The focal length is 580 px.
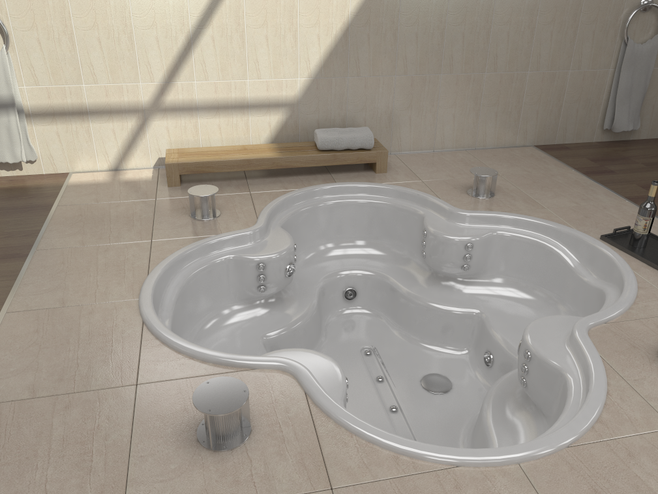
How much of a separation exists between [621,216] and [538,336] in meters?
1.23

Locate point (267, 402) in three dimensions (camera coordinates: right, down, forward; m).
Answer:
(-0.18, 0.46, 1.71)

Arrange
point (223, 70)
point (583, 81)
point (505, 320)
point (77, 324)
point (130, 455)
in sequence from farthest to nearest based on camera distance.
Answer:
point (583, 81) → point (223, 70) → point (505, 320) → point (77, 324) → point (130, 455)

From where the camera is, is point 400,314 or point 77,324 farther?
point 400,314

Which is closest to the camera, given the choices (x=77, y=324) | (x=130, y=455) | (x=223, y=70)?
(x=130, y=455)

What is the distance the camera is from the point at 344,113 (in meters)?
3.62

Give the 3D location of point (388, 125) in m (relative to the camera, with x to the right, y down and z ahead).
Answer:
(0.38, -0.78, 3.72)

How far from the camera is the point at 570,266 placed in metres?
2.73

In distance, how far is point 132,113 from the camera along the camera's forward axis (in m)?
3.34

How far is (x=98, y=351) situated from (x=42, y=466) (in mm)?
479

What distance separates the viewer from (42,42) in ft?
10.1

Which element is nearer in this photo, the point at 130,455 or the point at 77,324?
the point at 130,455

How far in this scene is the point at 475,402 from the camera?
8.68 ft

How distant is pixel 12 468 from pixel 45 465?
0.27 ft

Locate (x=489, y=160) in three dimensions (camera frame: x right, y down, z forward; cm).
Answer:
(103, -56, 373)

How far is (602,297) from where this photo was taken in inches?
97.1

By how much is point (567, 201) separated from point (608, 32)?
142 cm

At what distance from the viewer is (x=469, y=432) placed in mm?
2456

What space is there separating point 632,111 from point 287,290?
9.08 ft

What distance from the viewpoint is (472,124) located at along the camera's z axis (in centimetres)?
384

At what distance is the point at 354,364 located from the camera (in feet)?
9.44

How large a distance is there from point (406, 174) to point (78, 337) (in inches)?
83.6
